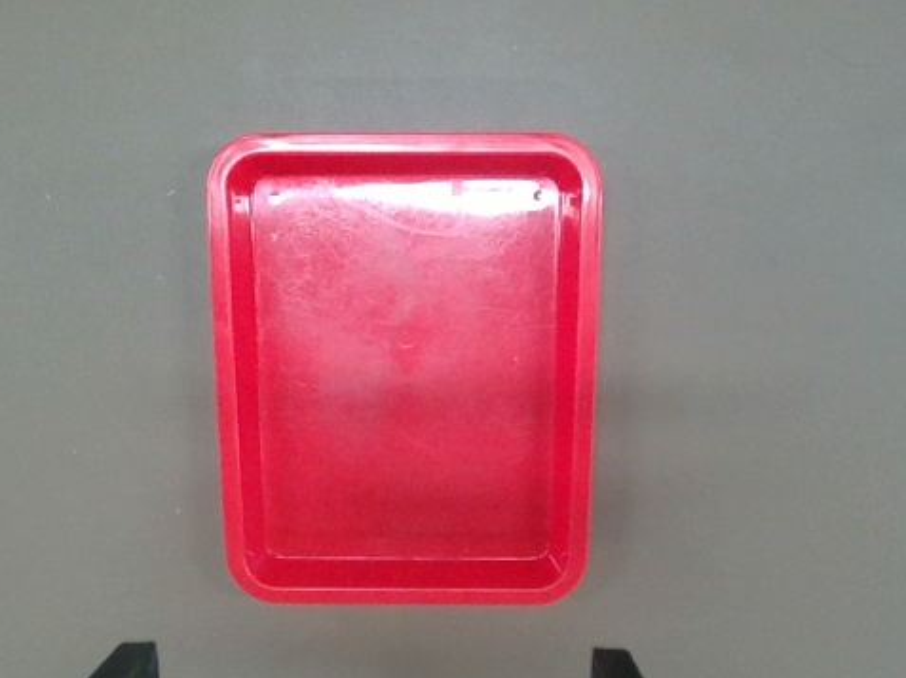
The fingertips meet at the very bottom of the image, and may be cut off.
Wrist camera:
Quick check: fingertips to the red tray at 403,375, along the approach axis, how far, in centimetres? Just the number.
38.3
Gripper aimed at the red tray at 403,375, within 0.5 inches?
No.
